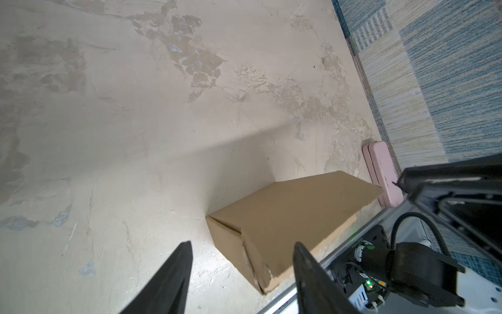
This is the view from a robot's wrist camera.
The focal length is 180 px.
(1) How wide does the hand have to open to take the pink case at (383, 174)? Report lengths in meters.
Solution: Around 0.071m, I'd say.
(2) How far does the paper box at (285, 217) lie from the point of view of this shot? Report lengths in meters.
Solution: Close to 0.191m.
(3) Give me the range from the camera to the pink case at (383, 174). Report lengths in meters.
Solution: Close to 0.457m.
